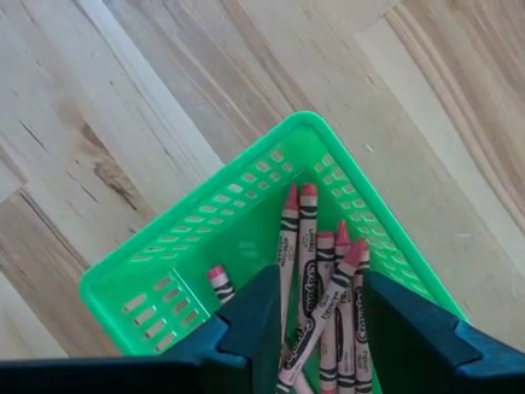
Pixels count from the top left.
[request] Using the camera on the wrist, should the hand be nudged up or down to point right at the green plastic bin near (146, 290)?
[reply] down
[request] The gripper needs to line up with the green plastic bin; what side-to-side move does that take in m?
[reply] left 0.078 m
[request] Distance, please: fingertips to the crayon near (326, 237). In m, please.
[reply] 0.082 m
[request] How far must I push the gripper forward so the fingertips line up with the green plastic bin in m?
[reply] 0.057 m
